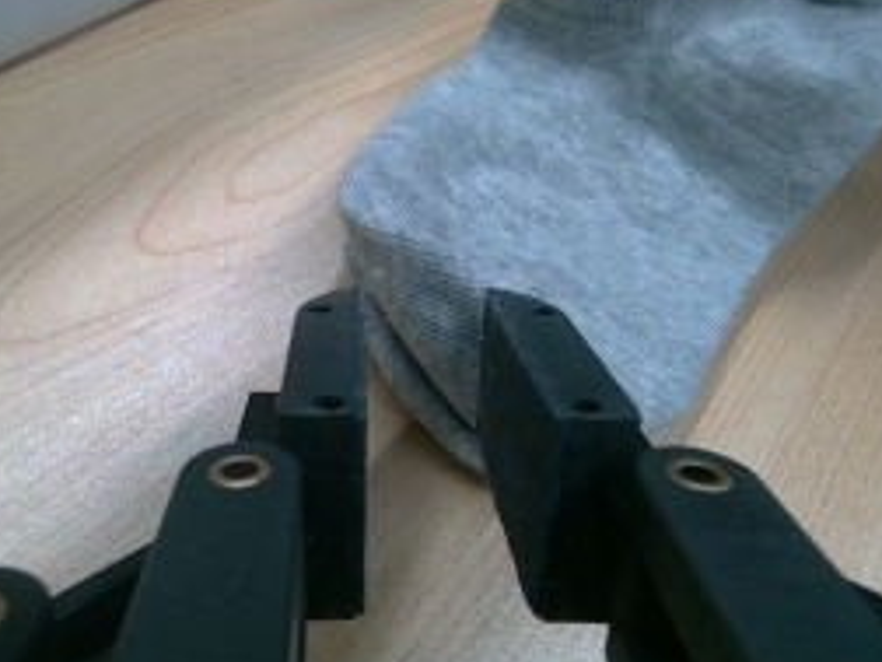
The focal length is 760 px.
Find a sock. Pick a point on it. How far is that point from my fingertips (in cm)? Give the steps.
Where the fingertips would meet: at (419, 356), depth ≈ 11.2 cm
Sock: at (659, 117), depth ≈ 15.5 cm
Ahead = object depth - fingertip depth = 15.5 - 11.2 = 4.3 cm
Right of the fingertips ≈ 5.4 cm
Down from the fingertips ≈ -4.6 cm
Straight-line distance = sqrt(ahead^2 + right^2 + down^2) = sqrt(4.3^2 + 5.4^2 + (-4.6)^2) = 8.3 cm
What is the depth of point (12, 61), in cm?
15.7
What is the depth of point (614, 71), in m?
0.156
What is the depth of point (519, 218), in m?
0.127
